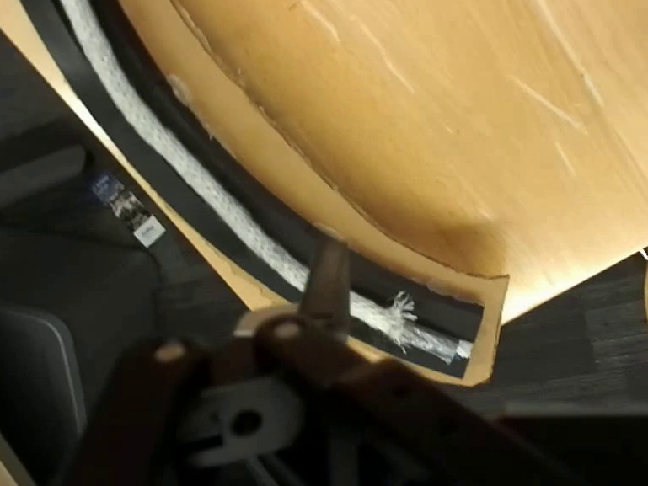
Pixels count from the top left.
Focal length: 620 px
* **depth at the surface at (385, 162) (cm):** 55
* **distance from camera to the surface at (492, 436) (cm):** 8
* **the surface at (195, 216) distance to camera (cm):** 53
